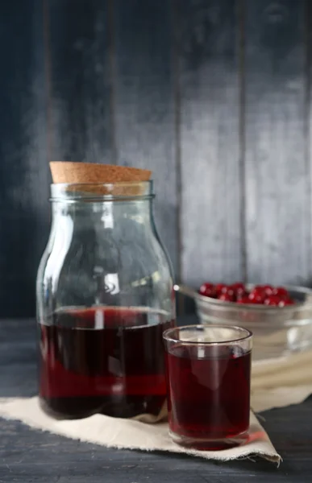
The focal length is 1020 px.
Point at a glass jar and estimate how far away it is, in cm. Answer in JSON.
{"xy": [102, 303], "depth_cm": 81.9}
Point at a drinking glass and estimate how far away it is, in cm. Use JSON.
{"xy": [208, 385], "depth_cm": 73.7}
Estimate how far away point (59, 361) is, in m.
0.806
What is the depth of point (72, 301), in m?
0.821
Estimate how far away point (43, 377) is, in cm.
81.9
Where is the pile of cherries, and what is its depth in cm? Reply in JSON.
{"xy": [247, 295], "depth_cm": 109.7}
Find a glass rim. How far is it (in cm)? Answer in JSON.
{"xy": [101, 191], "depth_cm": 80.4}
